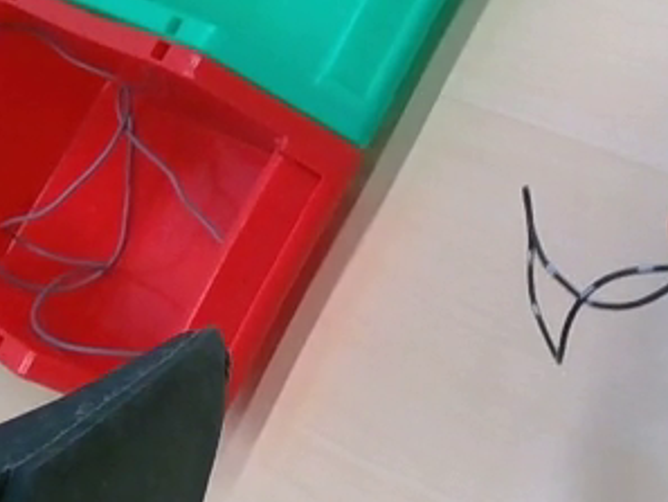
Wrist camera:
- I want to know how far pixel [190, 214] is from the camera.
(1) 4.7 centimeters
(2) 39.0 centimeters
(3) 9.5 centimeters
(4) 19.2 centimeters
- 2
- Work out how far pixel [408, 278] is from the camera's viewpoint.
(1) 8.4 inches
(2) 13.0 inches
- 2
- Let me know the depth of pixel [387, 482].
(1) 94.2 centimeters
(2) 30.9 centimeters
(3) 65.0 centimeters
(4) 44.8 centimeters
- 2
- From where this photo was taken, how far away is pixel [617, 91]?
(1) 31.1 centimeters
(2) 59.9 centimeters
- 1
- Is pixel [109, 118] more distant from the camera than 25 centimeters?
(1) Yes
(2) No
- 1
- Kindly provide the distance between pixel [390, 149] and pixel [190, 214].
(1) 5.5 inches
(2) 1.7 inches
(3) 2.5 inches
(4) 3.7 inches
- 4
